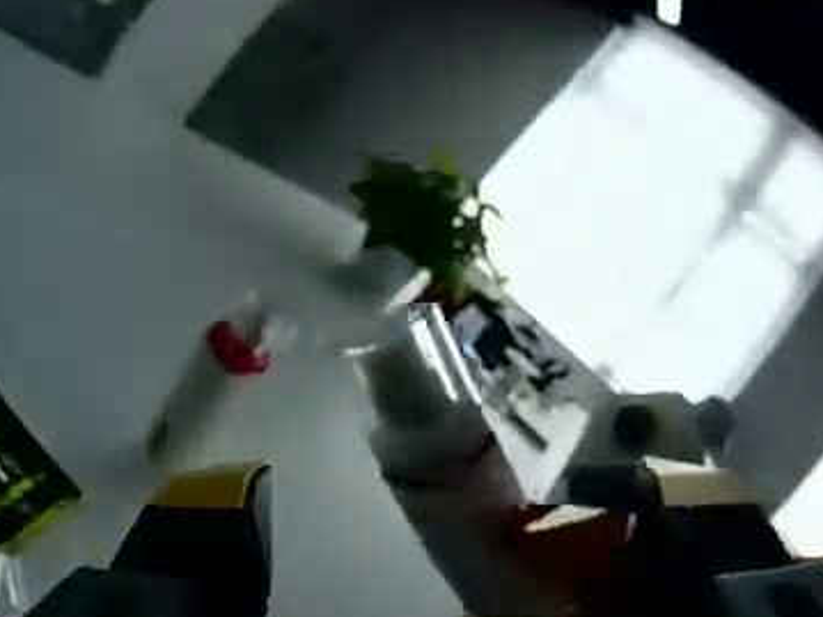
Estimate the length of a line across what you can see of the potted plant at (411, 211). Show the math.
Real size ≈ 32.9 cm
Edges: (365, 172), (474, 263)
Size in pixels = √((474 - 365)² + (263 - 172)²) = 142 px
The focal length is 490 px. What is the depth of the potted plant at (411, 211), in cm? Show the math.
Depth = focal length × real size / size in pixels = 490 × 32.9 / 142 = 113.5 cm
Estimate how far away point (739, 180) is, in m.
2.18
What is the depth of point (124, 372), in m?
0.34
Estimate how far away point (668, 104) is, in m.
2.37
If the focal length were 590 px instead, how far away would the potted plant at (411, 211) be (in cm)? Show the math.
Depth = focal length × real size / size in pixels = 590 × 32.9 / 142 = 136.7 cm
